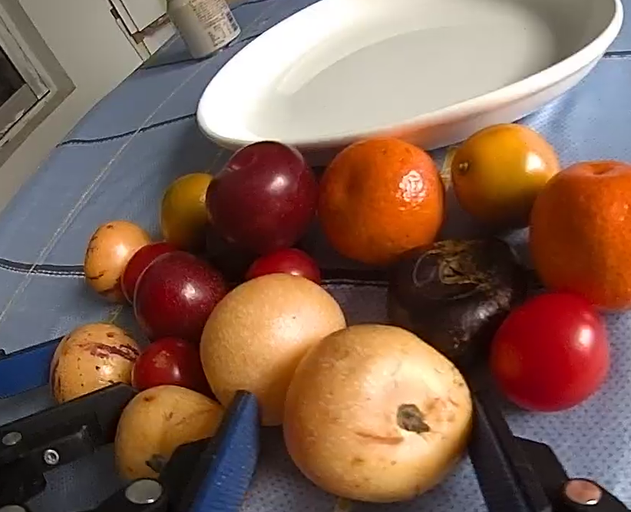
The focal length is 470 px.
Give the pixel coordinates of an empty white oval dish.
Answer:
[592, 34]

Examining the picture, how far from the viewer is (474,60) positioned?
24.6cm

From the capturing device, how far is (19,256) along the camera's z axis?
0.359 metres

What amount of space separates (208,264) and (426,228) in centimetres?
8.7

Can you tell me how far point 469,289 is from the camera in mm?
129

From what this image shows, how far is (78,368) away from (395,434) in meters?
0.131

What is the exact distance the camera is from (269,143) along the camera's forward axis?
0.163m

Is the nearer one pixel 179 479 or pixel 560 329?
pixel 179 479

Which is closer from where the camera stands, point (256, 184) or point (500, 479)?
point (500, 479)

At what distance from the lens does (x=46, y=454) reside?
0.398ft

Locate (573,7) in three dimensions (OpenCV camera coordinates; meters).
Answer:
(0.150, -0.154, 0.225)

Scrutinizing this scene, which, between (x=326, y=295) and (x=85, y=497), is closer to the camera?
(x=326, y=295)

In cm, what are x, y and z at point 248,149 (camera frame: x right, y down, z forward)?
(-2.4, -3.8, 16.4)

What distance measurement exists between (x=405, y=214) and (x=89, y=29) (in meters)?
1.566

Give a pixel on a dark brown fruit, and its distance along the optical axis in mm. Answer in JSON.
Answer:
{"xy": [457, 290], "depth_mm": 130}

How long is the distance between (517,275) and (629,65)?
17.0 cm

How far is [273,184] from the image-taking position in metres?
0.154

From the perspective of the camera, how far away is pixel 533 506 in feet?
0.205

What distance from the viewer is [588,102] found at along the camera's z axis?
19.2 centimetres
